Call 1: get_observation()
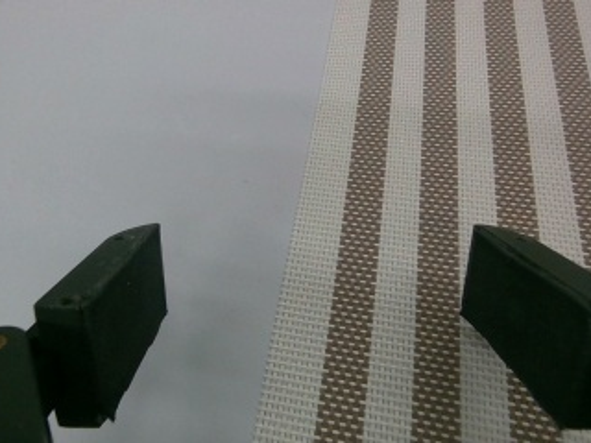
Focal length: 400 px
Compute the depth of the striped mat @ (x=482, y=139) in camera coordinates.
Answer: 13.5 cm, roughly.
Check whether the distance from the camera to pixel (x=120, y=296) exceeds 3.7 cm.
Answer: yes
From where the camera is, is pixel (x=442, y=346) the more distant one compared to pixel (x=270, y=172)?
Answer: no
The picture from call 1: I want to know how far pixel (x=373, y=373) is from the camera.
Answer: Roughly 10.3 cm.
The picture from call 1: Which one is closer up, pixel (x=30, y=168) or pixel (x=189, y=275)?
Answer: Pixel (x=189, y=275) is in front.
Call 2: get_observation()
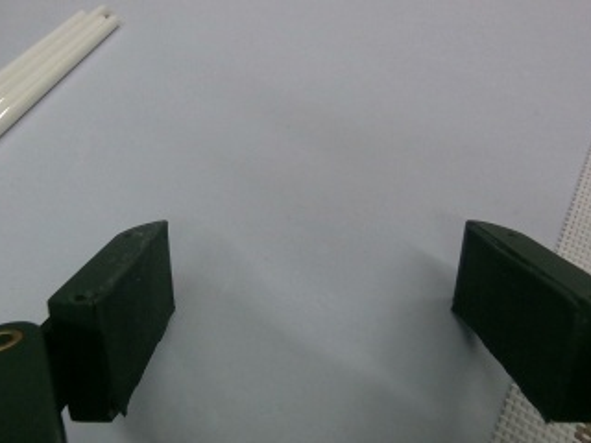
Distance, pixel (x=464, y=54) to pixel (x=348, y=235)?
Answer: Roughly 9.0 cm in a straight line.
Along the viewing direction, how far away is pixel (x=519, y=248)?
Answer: Roughly 7.7 cm.
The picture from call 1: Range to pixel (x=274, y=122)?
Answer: Around 14.3 cm.
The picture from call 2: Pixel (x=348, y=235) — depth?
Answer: I'd say 11.2 cm.
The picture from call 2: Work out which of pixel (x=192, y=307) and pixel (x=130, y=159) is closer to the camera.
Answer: Going with pixel (x=192, y=307).
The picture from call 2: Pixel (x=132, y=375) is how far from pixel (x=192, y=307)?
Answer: They're about 3.1 cm apart.
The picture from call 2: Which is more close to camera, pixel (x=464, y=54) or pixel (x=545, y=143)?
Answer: Pixel (x=545, y=143) is nearer.
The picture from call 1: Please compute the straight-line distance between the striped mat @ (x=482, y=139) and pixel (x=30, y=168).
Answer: Somewhere around 15.8 cm.
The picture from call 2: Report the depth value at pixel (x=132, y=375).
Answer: Estimated at 7.1 cm.
